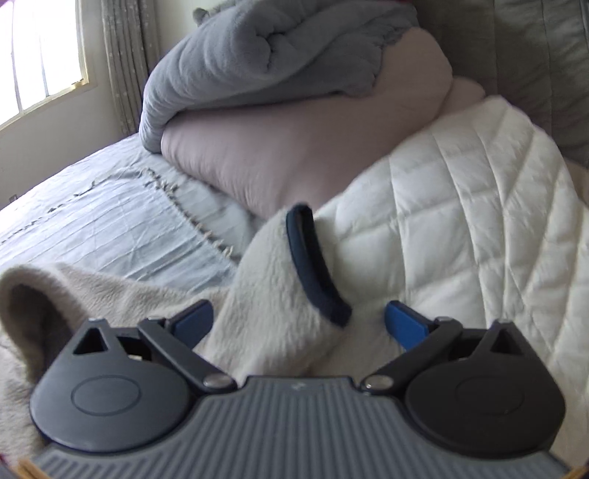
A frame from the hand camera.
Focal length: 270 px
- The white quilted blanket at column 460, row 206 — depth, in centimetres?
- 13.3cm
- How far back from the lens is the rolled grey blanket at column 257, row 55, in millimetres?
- 233mm
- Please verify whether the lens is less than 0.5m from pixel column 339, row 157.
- yes
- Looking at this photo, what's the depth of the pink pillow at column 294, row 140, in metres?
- 0.271m
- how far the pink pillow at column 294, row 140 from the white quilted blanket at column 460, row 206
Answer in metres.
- 0.187m
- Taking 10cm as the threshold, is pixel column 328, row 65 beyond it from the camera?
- yes
